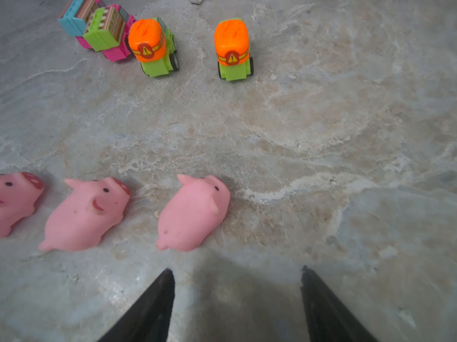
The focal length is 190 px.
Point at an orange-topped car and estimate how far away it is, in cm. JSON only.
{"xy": [232, 46], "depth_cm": 13.6}
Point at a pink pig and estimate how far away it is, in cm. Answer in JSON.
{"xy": [9, 194], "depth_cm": 12.4}
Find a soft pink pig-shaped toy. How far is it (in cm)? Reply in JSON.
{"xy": [78, 223], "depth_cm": 11.0}
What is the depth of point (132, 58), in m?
0.19
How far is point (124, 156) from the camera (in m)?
0.15
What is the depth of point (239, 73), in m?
0.16
